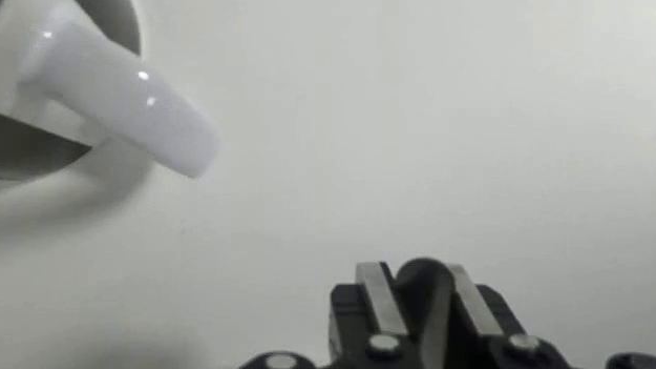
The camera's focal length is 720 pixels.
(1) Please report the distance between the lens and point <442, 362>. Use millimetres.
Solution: It's about 157 mm away.
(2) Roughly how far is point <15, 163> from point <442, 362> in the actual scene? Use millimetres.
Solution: Close to 130 mm.
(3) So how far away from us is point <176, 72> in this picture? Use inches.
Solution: The depth is 9.3 in.
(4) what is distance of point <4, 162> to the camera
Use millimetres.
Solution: Estimated at 195 mm.
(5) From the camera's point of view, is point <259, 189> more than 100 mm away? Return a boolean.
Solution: true
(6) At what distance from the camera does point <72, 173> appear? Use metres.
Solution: Roughly 0.232 m from the viewpoint.
